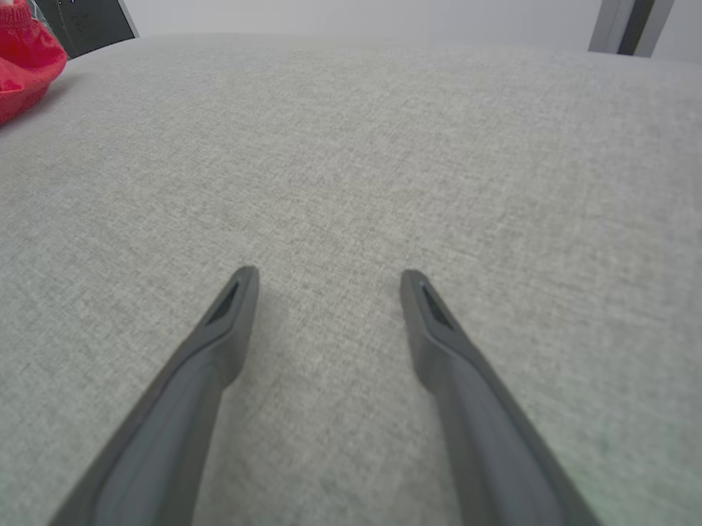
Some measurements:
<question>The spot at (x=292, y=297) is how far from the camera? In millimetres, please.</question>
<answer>110</answer>
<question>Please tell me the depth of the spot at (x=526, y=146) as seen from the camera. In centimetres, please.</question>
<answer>14.5</answer>
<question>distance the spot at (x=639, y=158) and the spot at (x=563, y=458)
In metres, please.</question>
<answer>0.117</answer>
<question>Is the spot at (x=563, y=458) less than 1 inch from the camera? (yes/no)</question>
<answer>No</answer>
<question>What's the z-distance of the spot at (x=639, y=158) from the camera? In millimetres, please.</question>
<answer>134</answer>
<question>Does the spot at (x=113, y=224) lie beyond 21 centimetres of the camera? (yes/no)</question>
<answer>No</answer>
